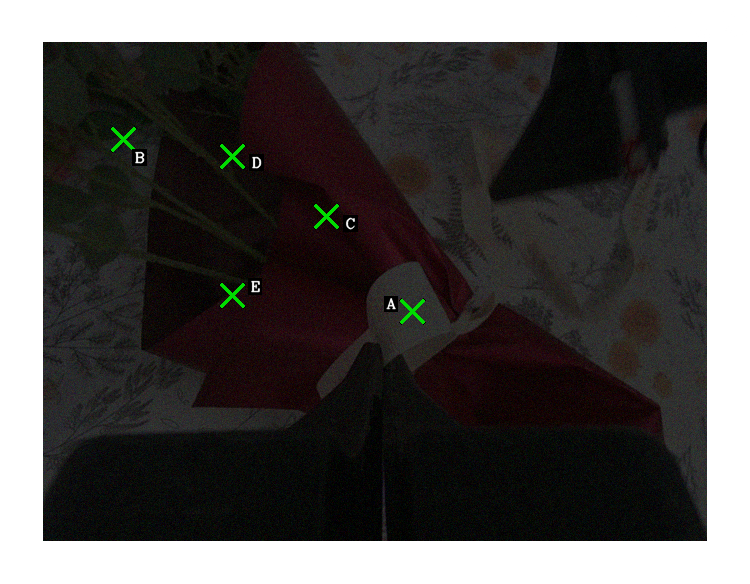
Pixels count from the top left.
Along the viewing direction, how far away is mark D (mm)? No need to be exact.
351 mm.

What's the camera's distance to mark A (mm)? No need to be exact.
131 mm.

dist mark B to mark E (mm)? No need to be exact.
205 mm.

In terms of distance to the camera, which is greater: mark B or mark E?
Mark B.

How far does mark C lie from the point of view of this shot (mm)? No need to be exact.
304 mm.

